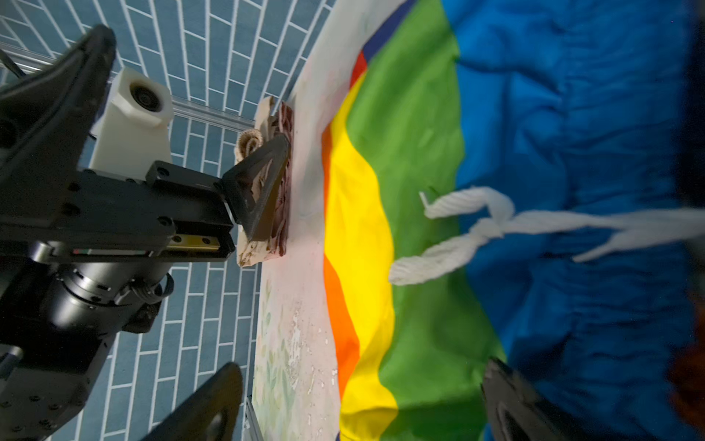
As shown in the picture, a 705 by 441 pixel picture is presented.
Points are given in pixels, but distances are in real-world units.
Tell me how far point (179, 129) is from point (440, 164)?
2.644 ft

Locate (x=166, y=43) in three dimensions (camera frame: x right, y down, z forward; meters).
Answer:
(-0.386, -0.351, 0.499)

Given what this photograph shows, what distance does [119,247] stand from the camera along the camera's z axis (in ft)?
0.414

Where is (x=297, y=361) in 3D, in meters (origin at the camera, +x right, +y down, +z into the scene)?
(-0.092, 0.188, 0.376)

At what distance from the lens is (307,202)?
16.05 inches

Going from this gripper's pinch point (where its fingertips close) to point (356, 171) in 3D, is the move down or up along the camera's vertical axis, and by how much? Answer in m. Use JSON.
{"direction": "up", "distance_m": 0.085}

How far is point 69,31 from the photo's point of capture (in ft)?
1.573

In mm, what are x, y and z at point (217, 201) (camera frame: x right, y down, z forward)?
(-108, -20, 190)

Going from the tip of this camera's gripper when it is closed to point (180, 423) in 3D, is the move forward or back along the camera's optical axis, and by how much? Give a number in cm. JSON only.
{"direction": "back", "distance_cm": 3.2}

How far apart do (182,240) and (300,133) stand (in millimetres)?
370

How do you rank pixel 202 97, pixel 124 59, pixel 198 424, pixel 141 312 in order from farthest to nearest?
pixel 202 97
pixel 124 59
pixel 141 312
pixel 198 424

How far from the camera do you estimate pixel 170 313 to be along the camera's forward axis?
0.622 m

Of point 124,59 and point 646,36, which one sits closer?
point 646,36

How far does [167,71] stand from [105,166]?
598 mm

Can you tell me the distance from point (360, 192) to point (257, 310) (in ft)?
2.265

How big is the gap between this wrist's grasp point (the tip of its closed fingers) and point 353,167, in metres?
0.110

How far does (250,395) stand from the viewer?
0.679 m

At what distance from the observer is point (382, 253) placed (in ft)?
0.476

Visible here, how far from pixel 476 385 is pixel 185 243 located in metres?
0.177

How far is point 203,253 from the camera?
0.168 meters

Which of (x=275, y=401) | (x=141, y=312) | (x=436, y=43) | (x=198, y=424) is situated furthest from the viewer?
(x=275, y=401)

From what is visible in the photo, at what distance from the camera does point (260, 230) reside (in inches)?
7.12

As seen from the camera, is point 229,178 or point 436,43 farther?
point 229,178

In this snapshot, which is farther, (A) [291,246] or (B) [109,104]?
(A) [291,246]

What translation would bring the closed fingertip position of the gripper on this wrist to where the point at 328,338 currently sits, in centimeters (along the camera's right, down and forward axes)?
(-3.4, 7.1, 20.0)

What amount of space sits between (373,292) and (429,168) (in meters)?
0.076

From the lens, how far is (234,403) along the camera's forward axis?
8.6 centimetres
